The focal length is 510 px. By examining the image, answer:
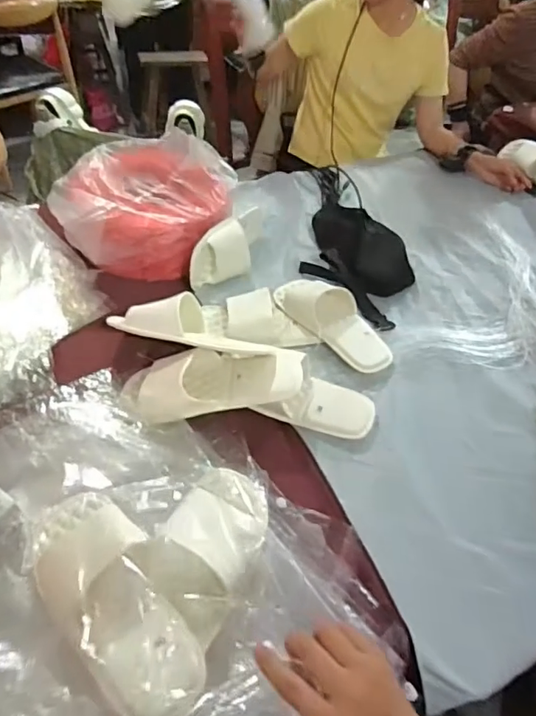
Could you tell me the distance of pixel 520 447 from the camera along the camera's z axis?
0.69 m

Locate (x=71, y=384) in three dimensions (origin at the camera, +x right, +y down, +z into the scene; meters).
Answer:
(-0.274, 0.031, 0.733)

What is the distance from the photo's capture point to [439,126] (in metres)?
1.24

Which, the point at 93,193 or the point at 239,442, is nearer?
the point at 239,442

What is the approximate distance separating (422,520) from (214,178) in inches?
24.91

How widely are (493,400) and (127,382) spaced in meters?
0.53

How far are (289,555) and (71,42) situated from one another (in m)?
2.55

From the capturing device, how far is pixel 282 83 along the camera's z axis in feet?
4.50

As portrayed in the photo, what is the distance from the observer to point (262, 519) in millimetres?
592

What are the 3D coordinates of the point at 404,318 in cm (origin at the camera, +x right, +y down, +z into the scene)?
(23.1, -7.1, 84.7)

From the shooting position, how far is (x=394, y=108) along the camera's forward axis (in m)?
1.22

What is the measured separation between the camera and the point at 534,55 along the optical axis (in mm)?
1286

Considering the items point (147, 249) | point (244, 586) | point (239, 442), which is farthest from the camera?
point (147, 249)

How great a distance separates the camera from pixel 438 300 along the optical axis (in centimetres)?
87.6

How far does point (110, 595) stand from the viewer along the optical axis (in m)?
0.52

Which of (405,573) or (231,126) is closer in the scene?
(405,573)

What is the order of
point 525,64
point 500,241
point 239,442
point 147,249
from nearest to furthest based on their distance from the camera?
1. point 239,442
2. point 147,249
3. point 500,241
4. point 525,64

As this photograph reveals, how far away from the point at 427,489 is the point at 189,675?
0.34 metres

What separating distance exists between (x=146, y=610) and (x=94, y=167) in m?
0.69

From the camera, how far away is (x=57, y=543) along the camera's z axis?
0.55 m

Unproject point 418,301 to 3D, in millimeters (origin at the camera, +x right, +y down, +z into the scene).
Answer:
(264, -103, 876)

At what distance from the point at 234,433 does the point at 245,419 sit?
25 mm

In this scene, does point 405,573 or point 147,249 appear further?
point 147,249
